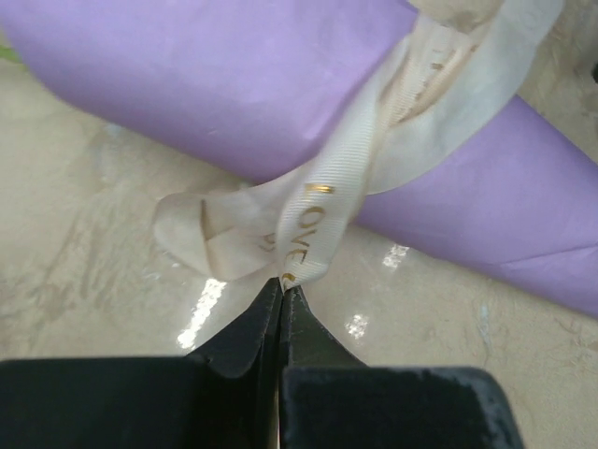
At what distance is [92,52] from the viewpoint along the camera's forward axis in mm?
120

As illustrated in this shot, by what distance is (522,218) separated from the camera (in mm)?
149

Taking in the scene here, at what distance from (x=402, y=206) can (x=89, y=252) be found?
165 mm

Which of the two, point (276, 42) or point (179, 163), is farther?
point (179, 163)

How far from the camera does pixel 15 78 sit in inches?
7.53

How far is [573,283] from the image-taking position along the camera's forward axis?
0.547ft

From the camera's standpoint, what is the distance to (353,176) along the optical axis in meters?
0.115

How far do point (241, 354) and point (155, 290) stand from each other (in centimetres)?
14.0

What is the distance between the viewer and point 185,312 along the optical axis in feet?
0.649

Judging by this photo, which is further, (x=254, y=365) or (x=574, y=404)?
(x=574, y=404)

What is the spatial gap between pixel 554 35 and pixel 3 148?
0.303 metres

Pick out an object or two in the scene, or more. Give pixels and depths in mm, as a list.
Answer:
- ribbon [318, 201]: 115 mm

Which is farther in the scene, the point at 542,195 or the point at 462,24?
the point at 462,24

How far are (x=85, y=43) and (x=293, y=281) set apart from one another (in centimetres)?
10.6

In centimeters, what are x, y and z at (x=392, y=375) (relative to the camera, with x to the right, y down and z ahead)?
(0.8, 1.3, 3.2)

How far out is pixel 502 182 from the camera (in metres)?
0.144

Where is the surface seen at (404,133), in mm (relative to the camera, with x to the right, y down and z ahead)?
(35, -33, 128)

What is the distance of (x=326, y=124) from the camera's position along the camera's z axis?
5.18 inches
